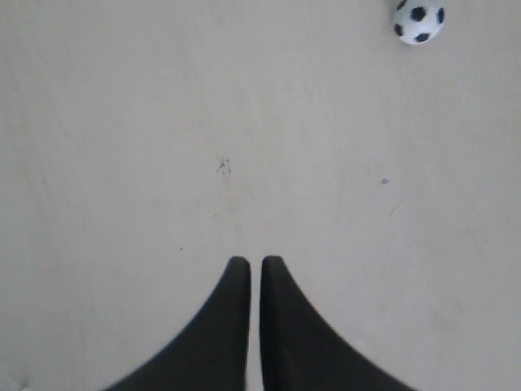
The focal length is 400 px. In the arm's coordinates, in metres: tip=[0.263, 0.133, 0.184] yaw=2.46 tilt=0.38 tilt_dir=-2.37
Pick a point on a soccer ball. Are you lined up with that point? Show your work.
Soccer ball: at (419, 22)
Where the gripper would land: (242, 225)
Error right in the image ≈ 0.134 m
Error up in the image ≈ 0.160 m
Image right, in the arm's axes = (cos(yaw), sin(yaw)) = (cos(2.46), sin(2.46)) = (-0.777, 0.630)
Image up, in the arm's axes = (-sin(yaw), cos(yaw)) = (-0.630, -0.777)
Move = error right × image right + error up × image up = 0.134 × (-0.777, 0.630) + 0.160 × (-0.630, -0.777) = (-0.205, -0.040) m
Goal = tip + move = (0.263, 0.133) + (-0.205, -0.040) = (0.058, 0.093) m
Distance to move = √((-0.205)² + (-0.040)²) = 0.209 m
Lined up (within 0.02 m)? 0.209 ≥ 0.02, so no
